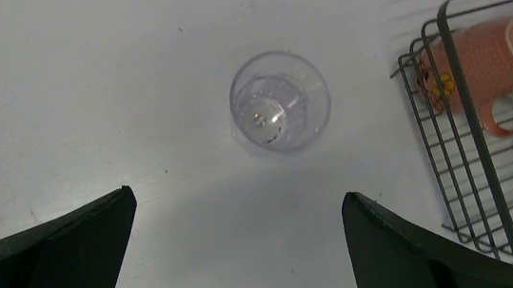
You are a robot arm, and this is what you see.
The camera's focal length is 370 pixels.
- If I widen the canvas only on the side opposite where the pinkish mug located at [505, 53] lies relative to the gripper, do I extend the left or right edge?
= left
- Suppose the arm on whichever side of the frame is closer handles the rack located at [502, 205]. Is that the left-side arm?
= no
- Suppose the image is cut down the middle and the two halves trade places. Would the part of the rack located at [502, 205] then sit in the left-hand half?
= yes
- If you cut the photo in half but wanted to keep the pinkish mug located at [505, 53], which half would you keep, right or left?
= right
